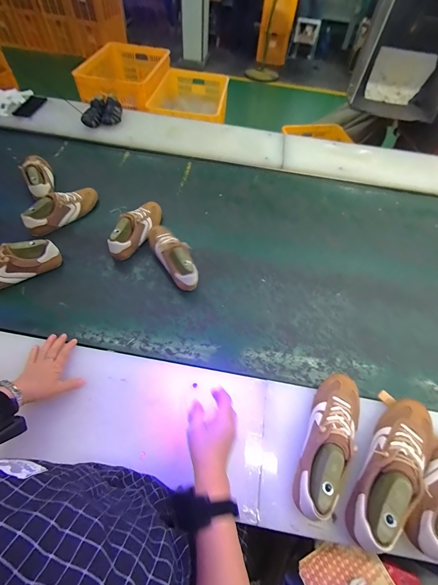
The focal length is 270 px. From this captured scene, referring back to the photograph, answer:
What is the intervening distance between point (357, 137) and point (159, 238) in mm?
1822

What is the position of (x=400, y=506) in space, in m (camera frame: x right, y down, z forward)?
(0.275, 0.323, 0.410)

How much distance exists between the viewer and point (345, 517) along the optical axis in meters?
0.461

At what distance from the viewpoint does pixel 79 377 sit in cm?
55.8

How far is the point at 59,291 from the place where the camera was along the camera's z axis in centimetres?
74.7

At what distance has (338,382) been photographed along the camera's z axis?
546mm

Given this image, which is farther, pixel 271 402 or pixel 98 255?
pixel 98 255

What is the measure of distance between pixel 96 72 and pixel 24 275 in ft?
4.851

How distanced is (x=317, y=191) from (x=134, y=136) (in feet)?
2.548

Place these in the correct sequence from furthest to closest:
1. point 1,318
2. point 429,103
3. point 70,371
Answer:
point 429,103
point 1,318
point 70,371

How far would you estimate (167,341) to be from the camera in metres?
0.670

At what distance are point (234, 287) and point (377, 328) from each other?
0.410m

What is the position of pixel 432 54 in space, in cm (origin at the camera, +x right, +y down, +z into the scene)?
(107.6, -119.5, 136.1)

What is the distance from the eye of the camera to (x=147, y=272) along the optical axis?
2.634 ft

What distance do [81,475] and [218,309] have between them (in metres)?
0.506

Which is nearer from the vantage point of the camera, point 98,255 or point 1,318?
point 1,318

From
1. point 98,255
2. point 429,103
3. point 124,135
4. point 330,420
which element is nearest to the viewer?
point 330,420

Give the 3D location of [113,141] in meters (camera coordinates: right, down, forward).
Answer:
(-0.448, -0.636, 1.145)

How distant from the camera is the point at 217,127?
1.161m

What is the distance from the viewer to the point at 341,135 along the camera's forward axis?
1785 mm

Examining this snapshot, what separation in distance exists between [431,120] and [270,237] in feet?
4.065

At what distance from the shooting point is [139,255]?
823mm
